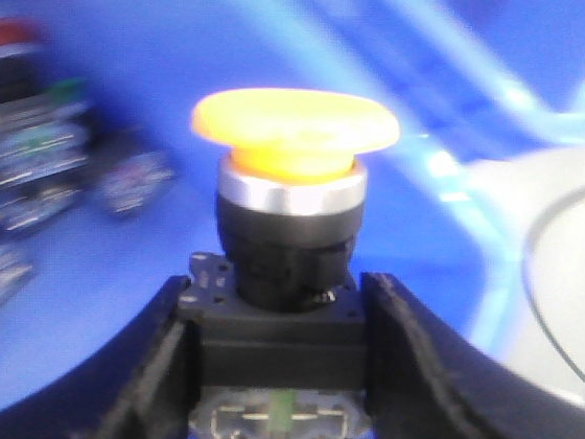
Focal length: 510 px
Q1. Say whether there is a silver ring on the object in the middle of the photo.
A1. Yes, there is a silver ring on it.

Q2. The yellow button near (293,123) — depth in mm?
A2. 85

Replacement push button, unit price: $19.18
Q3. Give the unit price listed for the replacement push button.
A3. $19.18

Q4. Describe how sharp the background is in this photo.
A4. The background is blurry and out of focus.

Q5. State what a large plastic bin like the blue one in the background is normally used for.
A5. Storing or carrying items

